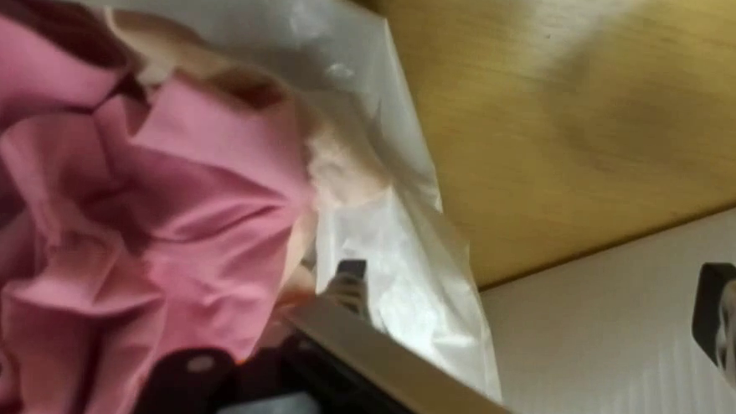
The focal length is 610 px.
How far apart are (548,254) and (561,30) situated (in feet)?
0.441

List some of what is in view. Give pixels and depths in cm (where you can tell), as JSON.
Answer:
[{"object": "crumpled white plastic bag", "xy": [416, 292]}, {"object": "white bin", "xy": [599, 344], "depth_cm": 25.1}]

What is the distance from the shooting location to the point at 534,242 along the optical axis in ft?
0.939

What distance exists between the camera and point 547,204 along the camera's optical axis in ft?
0.853

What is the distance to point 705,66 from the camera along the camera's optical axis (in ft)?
0.611

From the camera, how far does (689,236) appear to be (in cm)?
24.4

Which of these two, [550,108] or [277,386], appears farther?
[550,108]

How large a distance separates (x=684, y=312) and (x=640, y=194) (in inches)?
1.93

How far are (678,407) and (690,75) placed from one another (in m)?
0.116

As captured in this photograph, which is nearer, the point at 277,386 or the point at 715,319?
the point at 277,386

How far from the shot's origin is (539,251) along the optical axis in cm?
29.1

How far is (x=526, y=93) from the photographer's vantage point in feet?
0.691

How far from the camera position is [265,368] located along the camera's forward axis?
0.372ft

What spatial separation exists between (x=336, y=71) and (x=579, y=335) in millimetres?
163

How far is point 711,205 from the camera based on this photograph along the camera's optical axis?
23.9 cm

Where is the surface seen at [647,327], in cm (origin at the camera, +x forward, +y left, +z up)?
(23.7, -11.1, -4.8)

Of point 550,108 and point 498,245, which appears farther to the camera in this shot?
point 498,245

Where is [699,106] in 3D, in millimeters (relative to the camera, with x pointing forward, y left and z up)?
(200, -113, 34)
